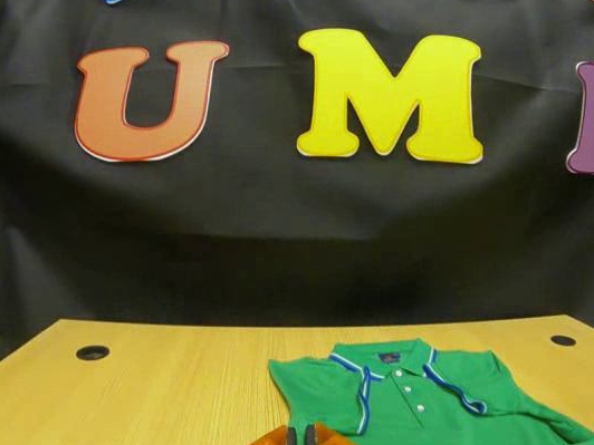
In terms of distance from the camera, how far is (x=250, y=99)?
2.045ft

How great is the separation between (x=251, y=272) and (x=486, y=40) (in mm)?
774

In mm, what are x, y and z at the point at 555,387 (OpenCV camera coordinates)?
(361, 240, 348)

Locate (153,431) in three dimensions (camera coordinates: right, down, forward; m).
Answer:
(-0.159, 0.244, 0.297)

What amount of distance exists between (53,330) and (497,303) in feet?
3.041

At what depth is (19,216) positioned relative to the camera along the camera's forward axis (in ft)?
1.968

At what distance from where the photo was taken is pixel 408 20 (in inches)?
24.76

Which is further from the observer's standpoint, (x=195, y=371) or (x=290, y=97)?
(x=290, y=97)

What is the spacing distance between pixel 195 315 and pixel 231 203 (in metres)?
0.248

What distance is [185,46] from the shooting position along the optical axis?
618 mm

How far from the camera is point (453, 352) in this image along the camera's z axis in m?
0.480

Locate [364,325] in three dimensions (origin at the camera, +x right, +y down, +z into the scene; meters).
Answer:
(0.130, 0.221, 0.648)

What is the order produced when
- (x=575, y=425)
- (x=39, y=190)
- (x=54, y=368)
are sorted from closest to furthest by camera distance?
(x=575, y=425) < (x=54, y=368) < (x=39, y=190)

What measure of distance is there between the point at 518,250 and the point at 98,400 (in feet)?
2.662

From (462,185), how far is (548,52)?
1.769 ft

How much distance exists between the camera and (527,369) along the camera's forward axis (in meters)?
0.412

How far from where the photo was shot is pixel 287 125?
625 mm

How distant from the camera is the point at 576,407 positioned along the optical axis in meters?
0.287

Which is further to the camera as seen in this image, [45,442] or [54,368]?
[54,368]

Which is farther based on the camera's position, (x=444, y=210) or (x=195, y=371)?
(x=444, y=210)

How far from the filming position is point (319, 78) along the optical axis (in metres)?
0.621

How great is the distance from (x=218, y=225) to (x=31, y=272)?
17.30 inches

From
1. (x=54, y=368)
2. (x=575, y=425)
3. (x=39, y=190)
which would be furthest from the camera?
(x=39, y=190)
